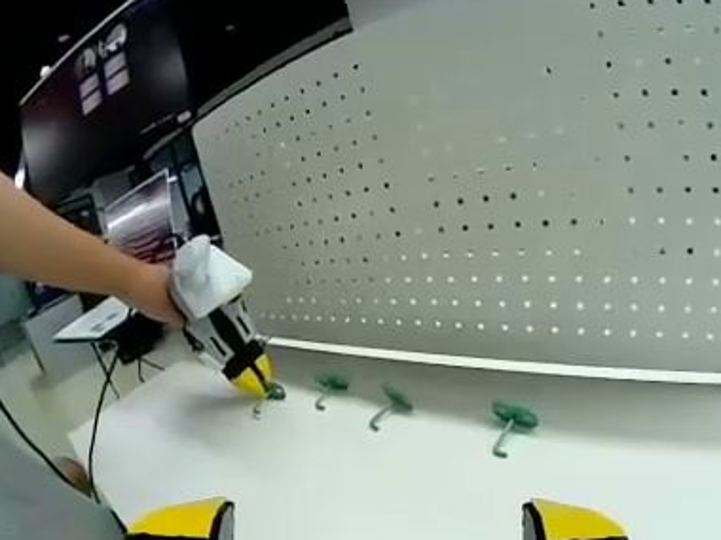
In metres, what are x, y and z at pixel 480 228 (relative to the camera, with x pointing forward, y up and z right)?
(0.361, 0.040, 0.111)

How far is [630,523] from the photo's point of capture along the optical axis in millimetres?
172

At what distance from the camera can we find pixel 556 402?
31.7cm

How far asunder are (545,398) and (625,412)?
0.078 metres

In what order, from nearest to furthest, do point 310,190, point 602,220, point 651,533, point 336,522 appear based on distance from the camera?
point 651,533, point 336,522, point 602,220, point 310,190

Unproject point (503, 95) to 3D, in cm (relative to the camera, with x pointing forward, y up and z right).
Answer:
(30.4, 15.2, 11.9)

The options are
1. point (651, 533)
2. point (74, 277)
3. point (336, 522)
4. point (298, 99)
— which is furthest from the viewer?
point (298, 99)

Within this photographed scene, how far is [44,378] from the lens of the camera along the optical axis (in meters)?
3.019

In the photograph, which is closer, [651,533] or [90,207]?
[651,533]

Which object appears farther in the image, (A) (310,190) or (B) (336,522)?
(A) (310,190)

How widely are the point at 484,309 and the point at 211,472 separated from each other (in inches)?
12.56

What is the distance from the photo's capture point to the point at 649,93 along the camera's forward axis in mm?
229

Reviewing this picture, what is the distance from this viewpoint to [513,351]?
1.254 feet

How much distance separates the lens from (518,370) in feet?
1.260

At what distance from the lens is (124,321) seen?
25.86 inches

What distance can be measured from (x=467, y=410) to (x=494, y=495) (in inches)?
4.35

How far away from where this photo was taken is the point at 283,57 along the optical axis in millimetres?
3681

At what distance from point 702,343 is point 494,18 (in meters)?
0.336

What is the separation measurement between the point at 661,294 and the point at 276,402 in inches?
16.58

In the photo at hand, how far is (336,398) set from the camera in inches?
16.68

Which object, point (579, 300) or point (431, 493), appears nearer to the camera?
point (431, 493)

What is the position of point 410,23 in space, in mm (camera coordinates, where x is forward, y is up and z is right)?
(323, 233, 45)

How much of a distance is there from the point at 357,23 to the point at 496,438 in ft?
10.458
